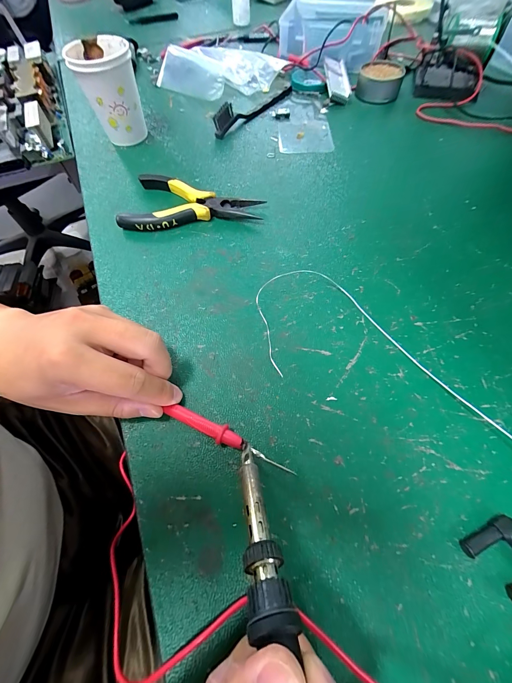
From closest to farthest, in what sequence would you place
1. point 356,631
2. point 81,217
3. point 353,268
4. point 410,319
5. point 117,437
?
1. point 356,631
2. point 410,319
3. point 353,268
4. point 117,437
5. point 81,217

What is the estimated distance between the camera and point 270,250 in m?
0.29

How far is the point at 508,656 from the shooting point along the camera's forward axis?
14.9 centimetres

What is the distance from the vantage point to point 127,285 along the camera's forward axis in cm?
27.6

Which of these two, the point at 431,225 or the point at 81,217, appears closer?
the point at 431,225

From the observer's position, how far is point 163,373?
0.20m

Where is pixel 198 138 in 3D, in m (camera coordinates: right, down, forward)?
(-0.082, -0.287, 0.401)

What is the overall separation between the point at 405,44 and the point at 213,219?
1.775 feet

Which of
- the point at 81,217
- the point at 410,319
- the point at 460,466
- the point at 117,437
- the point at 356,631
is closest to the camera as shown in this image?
the point at 356,631

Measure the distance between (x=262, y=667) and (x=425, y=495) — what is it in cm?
14.0

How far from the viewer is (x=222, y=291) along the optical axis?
269 mm

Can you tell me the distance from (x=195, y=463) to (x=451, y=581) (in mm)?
168

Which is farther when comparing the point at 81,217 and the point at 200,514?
the point at 81,217

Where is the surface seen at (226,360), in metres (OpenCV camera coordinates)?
(-0.024, 0.016, 0.235)

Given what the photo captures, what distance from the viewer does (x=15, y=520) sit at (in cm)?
25.3

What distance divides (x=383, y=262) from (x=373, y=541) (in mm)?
232

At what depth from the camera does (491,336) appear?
0.24m

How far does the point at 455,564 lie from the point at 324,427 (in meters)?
0.10

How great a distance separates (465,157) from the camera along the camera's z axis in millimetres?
352

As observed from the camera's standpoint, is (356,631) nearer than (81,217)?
Yes

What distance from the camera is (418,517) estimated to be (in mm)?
179

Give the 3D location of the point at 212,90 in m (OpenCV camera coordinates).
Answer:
(-0.068, -0.393, 0.445)

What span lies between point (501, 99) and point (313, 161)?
309 millimetres
